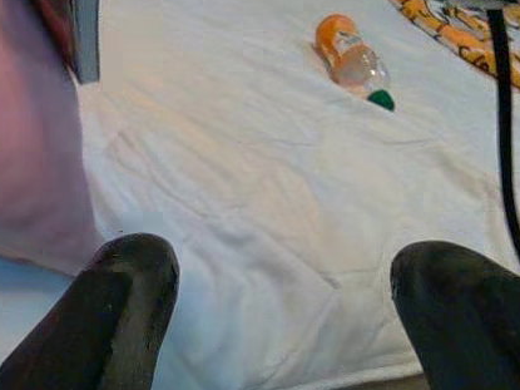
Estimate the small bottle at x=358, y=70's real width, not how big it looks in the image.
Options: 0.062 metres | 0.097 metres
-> 0.062 metres
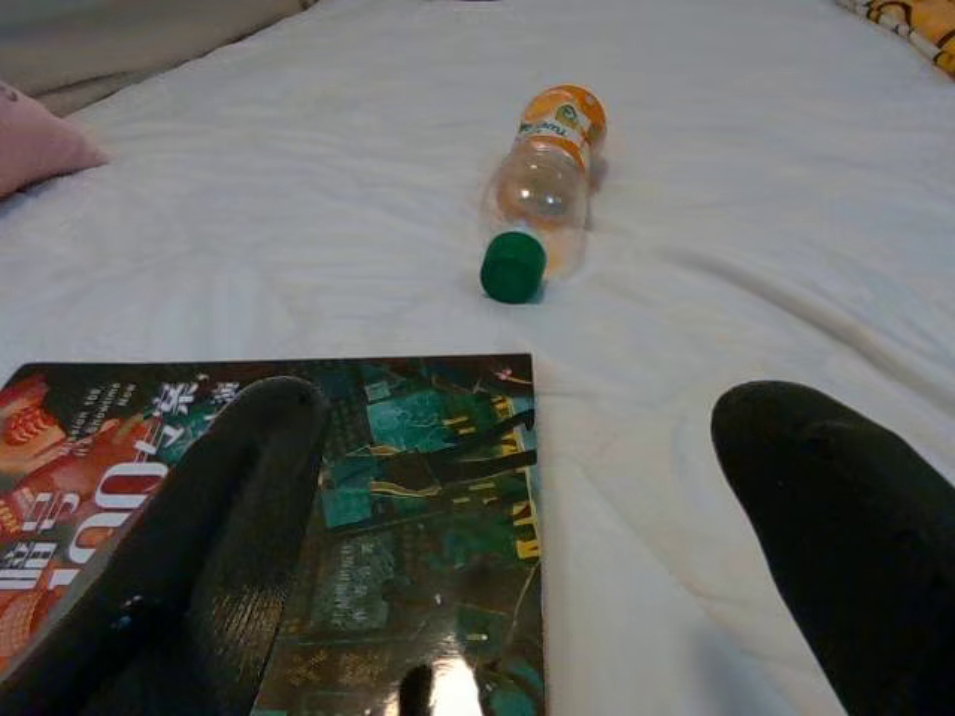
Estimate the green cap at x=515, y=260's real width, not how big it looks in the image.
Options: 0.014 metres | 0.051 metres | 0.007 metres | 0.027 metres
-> 0.027 metres
